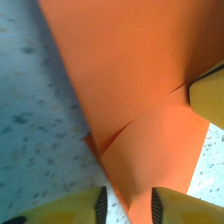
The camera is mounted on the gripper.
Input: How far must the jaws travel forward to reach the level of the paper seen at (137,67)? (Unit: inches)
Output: 0.9 inches
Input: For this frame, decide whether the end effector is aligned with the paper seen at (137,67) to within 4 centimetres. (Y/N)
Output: N
